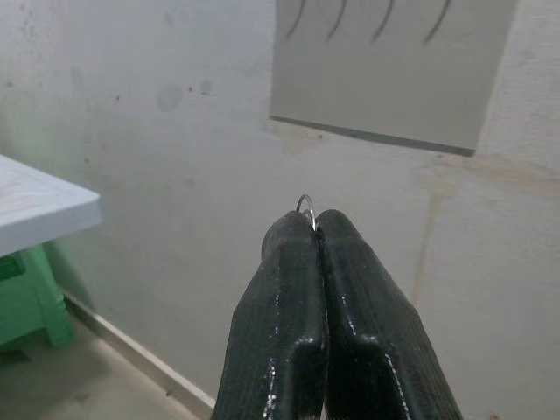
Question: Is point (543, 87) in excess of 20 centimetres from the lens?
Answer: Yes

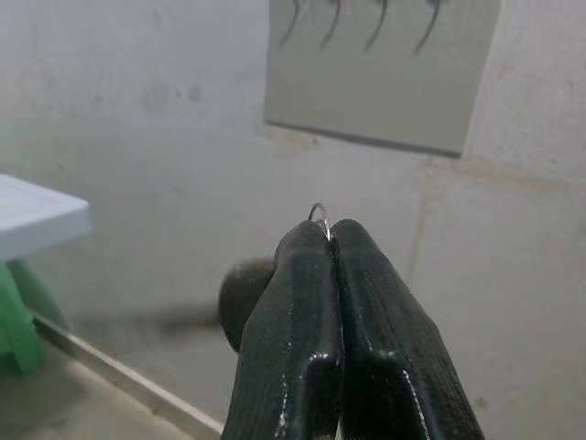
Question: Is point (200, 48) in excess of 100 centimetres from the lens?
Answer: No

